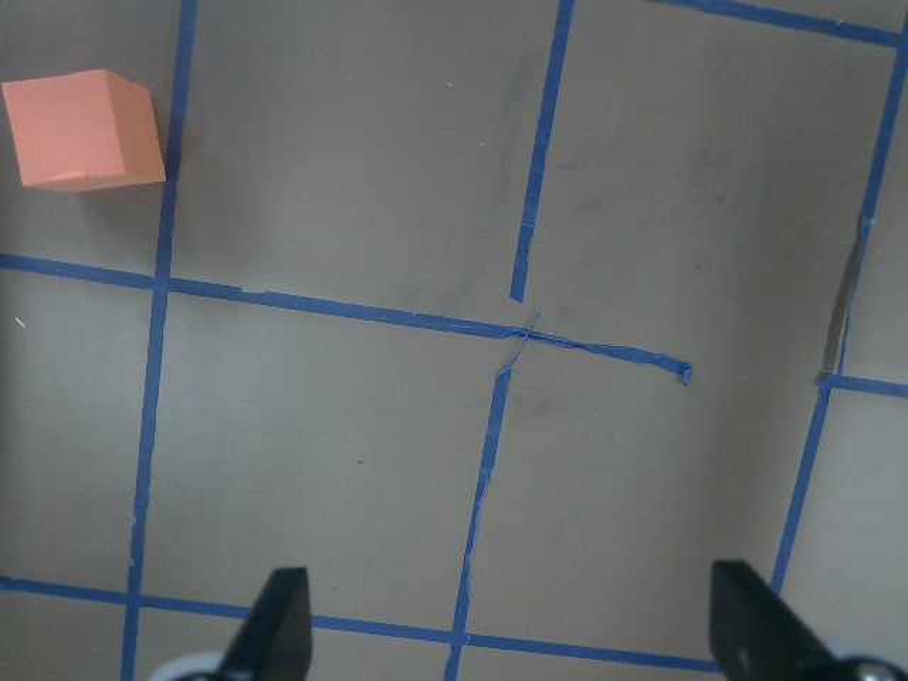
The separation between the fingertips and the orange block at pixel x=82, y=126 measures 0.365 m.
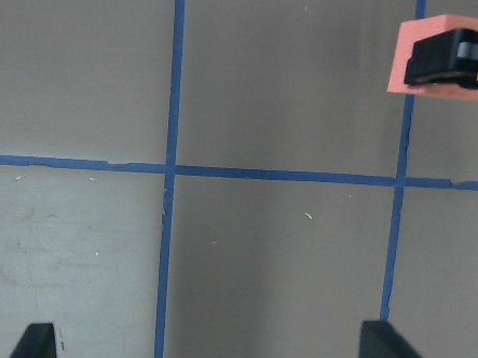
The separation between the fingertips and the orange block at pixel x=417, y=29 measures 0.357 m.
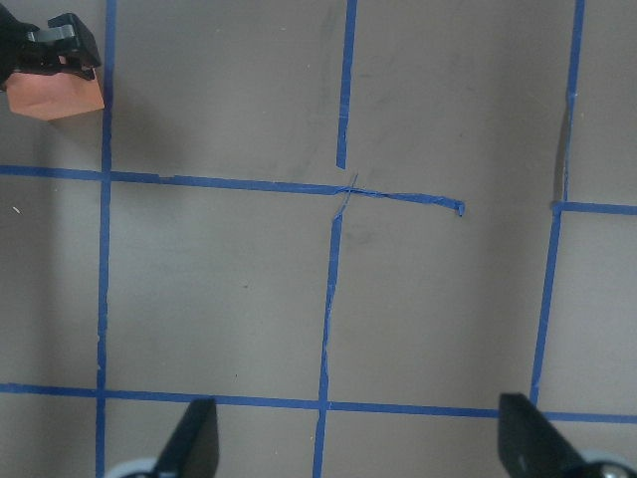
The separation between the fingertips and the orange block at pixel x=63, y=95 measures 0.398 m.
